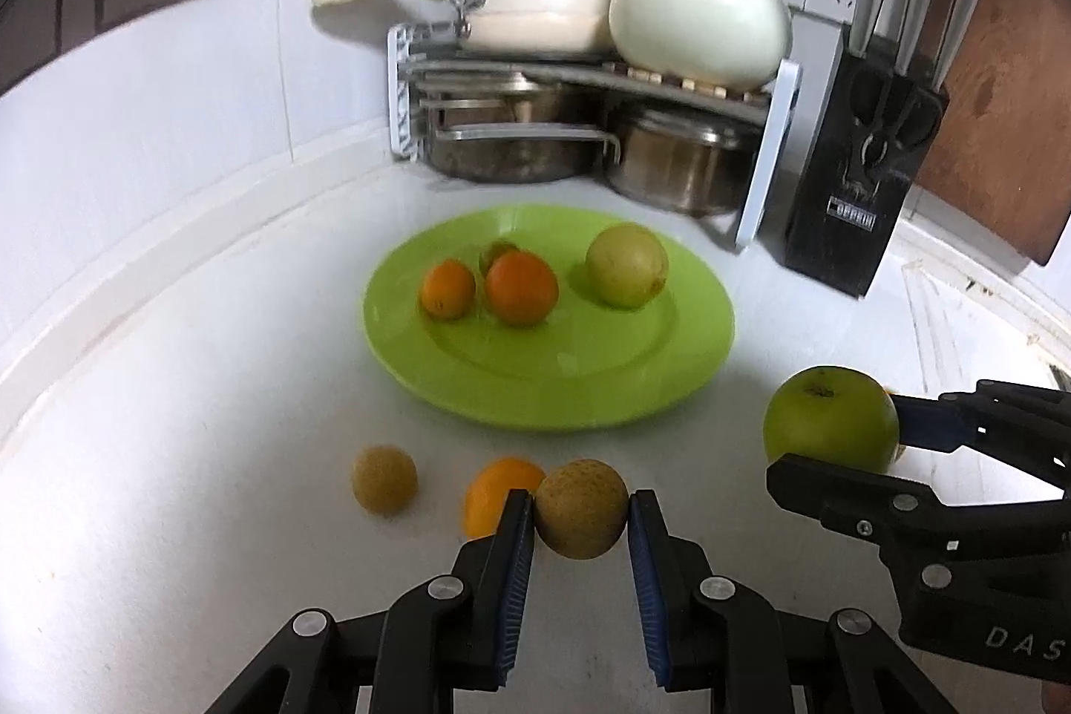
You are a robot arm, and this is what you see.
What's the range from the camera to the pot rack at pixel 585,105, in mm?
About 389 millimeters from the camera.
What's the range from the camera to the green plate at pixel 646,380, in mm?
About 224 millimeters from the camera.
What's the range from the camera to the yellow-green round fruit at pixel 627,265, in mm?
About 253 millimeters from the camera.
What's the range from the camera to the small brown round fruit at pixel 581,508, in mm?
About 111 millimeters from the camera.
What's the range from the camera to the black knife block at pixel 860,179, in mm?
About 285 millimeters from the camera.
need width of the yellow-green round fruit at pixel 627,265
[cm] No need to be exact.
Approximately 5 centimeters.
